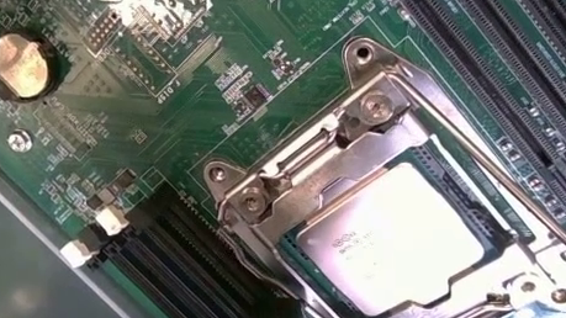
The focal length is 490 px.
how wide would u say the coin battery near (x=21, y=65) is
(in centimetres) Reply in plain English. Width-wise, the coin battery near (x=21, y=65) comes in at 2.1 centimetres.
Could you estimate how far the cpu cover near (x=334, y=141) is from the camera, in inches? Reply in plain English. Seen from the camera, the cpu cover near (x=334, y=141) lies at a depth of 5.3 inches.
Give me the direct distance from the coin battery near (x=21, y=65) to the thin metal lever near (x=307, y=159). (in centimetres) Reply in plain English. A string stretched from the coin battery near (x=21, y=65) to the thin metal lever near (x=307, y=159) would measure 9.1 centimetres.
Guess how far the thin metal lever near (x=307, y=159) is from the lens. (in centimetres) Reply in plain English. Seen from the camera, the thin metal lever near (x=307, y=159) lies at a depth of 13.8 centimetres.
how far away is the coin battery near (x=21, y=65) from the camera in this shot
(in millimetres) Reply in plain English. The coin battery near (x=21, y=65) sits 147 millimetres from the camera.
